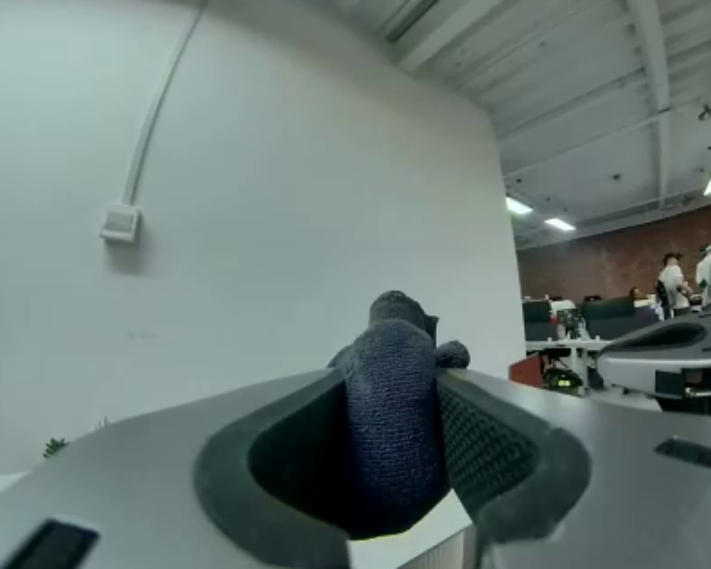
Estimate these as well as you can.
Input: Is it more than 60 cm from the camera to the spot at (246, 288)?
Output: Yep.
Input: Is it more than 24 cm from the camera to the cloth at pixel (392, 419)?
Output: Nope.
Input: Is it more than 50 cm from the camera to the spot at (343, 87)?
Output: Yep.
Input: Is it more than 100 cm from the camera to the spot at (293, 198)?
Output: Nope.
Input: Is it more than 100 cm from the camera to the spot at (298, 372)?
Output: Nope.
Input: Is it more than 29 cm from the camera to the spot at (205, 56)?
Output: Yep.
